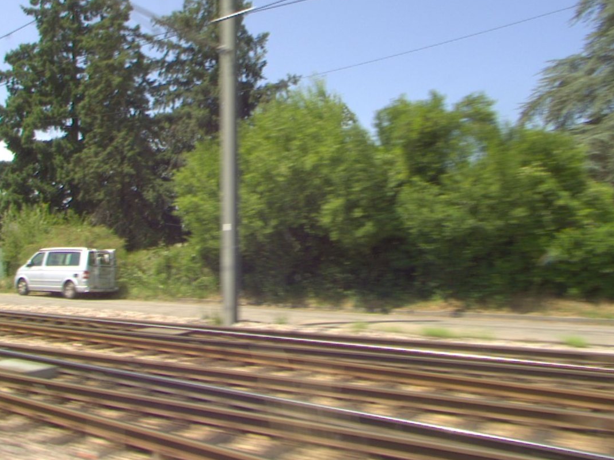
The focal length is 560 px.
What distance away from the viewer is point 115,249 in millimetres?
25366

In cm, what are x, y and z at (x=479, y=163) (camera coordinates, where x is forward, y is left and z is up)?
(1573, -450, 169)

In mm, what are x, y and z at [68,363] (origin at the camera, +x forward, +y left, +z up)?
(7428, 3305, -1774)

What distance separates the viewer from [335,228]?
17141 mm

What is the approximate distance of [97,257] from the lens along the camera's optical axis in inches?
830

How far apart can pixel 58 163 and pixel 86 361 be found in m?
28.2

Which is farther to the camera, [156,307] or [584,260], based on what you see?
[156,307]

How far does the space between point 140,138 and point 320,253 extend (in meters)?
14.6

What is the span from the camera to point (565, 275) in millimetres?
15926

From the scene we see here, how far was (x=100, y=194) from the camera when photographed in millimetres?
28323

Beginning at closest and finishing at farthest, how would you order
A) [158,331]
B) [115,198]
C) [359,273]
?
1. [158,331]
2. [359,273]
3. [115,198]

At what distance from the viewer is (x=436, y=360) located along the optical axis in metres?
8.46

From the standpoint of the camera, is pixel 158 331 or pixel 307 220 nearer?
pixel 158 331

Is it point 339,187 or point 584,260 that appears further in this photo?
point 339,187

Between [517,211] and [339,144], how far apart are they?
5508 millimetres

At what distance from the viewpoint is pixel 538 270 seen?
16.2m

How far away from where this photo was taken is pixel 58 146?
3380 centimetres

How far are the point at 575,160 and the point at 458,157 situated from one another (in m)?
2.93

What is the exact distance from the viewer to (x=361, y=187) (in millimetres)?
16733

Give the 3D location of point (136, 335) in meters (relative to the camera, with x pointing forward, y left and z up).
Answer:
(10.22, 3.19, -1.90)

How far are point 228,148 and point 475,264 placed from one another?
8.55 m

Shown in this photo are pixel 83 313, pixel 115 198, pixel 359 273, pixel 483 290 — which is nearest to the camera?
pixel 83 313

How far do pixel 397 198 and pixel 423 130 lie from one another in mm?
2332
